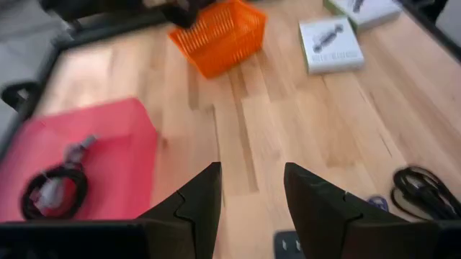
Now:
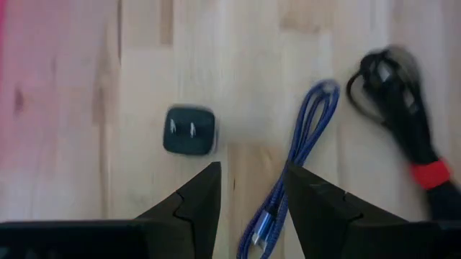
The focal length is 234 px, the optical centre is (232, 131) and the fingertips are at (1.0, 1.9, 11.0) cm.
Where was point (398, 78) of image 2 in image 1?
[427, 183]
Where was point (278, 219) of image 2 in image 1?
out of view
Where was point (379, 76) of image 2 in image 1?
[412, 185]
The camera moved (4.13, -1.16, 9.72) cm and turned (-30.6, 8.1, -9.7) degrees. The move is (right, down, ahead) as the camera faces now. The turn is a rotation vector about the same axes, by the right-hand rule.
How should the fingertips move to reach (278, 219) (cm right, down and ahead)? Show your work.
In image 1: out of view, so can't triangulate
Depth ≈ 17.6 cm
Right of the camera = (x - centre x) · depth / focal length = (278 - 232) · 17.6 / 234 = 3.5 cm
Down from the camera = (y - centre y) · depth / focal length = (219 - 131) · 17.6 / 234 = 6.6 cm
Offset = (right, down, depth) - fingertips = (3.5, 6.6, 17.6) - (1.0, 1.9, 11.0) = (2.5, 4.7, 6.6) cm
Between the fingers? no
